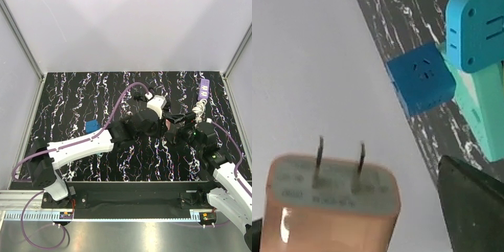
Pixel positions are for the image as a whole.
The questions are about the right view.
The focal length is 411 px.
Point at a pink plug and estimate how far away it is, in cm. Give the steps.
Location: (326, 222)
Edge pixels: (264, 207), (391, 234)
Size in the image = sqrt((391 - 264)^2 + (234 - 207)^2) = 130 px
Real size ≈ 3.9 cm
Distance = focal length * real size / size in the image = 411 * 3.9 / 130 = 12.3 cm
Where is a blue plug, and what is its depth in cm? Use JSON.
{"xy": [480, 28], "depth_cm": 29.7}
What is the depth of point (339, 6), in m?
0.930
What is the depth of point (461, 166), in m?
0.127
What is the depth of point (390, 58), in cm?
79.0
